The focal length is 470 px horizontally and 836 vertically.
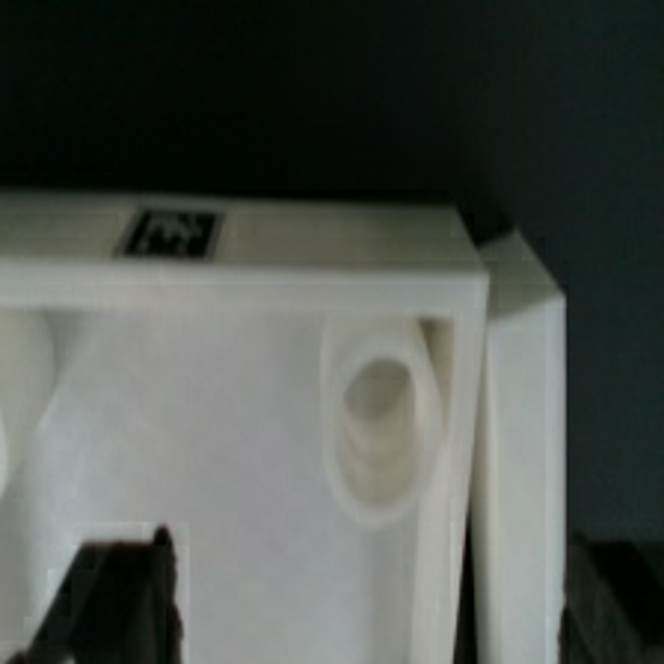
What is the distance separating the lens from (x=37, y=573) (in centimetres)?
16.4

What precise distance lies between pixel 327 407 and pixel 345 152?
0.044m

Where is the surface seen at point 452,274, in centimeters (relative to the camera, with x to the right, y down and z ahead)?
(2.9, -0.7, 11.7)

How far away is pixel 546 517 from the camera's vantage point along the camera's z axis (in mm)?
139

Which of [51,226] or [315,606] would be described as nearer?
[51,226]

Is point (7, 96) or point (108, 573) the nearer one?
point (108, 573)

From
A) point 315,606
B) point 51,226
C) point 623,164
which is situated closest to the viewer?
point 51,226

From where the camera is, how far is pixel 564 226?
148 millimetres

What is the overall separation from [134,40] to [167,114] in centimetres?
1.3

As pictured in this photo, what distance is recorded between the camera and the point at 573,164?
144 mm

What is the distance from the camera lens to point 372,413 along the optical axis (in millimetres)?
152

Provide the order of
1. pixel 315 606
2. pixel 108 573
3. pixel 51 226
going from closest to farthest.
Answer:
pixel 108 573 → pixel 51 226 → pixel 315 606

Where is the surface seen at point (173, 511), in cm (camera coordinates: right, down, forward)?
(-5.6, 3.6, 16.2)

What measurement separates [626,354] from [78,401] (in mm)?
181

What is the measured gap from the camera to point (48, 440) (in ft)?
0.501

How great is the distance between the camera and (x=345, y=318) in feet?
0.422

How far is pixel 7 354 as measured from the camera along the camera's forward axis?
0.125m

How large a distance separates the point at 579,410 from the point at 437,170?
7.2 centimetres

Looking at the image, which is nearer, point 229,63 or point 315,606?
point 229,63

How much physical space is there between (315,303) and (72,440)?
9.2cm

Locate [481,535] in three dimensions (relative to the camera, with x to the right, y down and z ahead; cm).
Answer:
(4.6, 3.8, 15.0)

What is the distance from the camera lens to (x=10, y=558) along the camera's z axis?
16.2 centimetres

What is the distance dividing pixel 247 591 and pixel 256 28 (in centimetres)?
11.0
